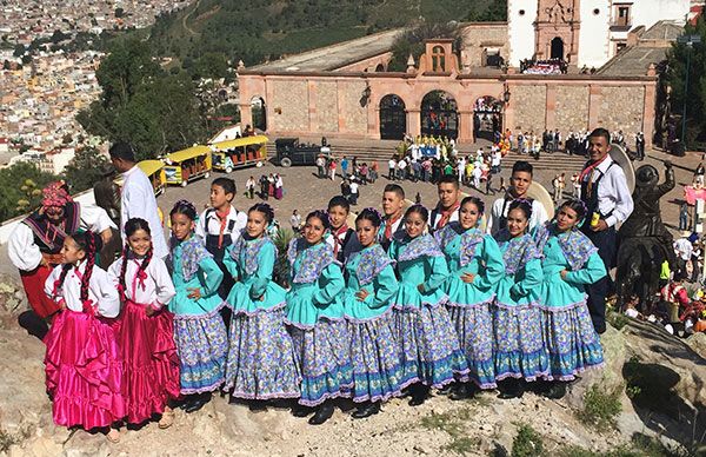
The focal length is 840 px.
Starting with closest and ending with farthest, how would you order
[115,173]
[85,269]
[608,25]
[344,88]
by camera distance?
1. [85,269]
2. [115,173]
3. [344,88]
4. [608,25]

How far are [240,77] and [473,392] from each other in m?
30.7

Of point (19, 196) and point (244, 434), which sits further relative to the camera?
point (19, 196)

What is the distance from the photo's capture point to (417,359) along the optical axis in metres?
7.48

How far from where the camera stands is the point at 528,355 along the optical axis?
25.0ft

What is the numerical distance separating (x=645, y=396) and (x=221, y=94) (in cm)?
5344

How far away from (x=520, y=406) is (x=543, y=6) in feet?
151

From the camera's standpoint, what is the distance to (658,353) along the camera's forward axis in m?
9.14

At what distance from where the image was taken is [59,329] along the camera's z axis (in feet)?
22.6

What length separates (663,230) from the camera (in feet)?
35.1

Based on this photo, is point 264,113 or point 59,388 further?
point 264,113

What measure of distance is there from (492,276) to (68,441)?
3.87 metres

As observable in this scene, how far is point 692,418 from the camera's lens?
8484mm

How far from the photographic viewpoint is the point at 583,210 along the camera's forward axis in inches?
299

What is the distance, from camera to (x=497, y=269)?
24.1 ft

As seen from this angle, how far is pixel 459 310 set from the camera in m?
7.55

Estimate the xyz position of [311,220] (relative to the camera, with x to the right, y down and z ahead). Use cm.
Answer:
(-35, -6, 711)

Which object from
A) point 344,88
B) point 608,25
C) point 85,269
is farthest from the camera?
point 608,25

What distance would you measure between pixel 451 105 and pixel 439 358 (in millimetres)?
33983

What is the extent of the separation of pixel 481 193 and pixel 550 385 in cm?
1983

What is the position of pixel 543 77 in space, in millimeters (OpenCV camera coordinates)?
(7585, -6035, 33562)

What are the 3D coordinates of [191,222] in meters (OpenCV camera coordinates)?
(-1.40, -0.06, 7.26)

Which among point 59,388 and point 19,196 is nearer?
point 59,388
